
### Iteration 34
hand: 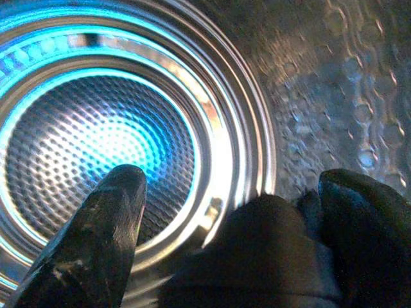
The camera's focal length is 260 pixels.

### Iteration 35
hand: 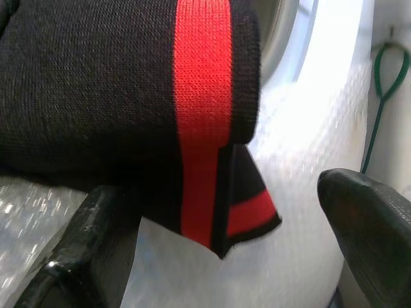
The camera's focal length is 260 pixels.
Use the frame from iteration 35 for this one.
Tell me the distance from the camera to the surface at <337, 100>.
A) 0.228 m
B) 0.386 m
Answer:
A
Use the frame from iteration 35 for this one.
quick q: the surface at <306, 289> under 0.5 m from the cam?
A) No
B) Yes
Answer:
B
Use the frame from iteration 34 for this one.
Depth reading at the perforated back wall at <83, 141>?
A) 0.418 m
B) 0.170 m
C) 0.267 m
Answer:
A
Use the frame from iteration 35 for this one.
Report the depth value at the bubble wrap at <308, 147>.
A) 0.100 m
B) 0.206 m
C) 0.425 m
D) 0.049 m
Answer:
B
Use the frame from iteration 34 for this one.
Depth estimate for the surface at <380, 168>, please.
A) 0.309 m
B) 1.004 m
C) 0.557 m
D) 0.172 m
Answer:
A
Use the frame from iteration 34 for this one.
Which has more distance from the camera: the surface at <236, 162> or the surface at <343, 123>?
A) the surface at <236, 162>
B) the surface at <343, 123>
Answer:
A
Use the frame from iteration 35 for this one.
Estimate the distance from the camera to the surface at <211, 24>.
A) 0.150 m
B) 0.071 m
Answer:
B
